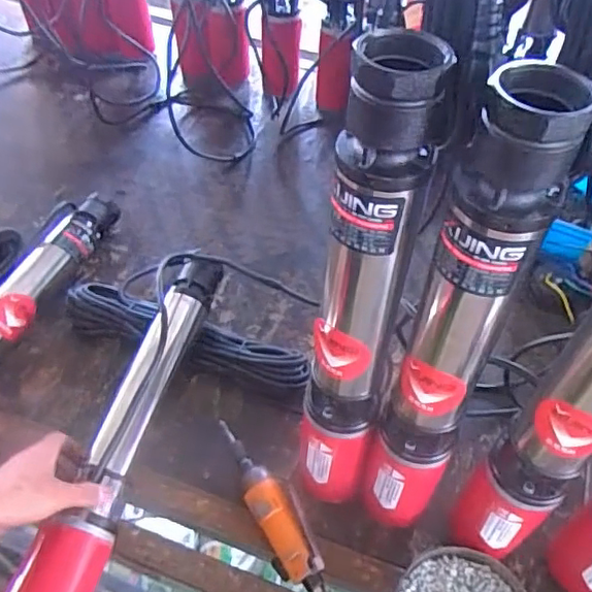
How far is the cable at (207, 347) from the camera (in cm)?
80.4
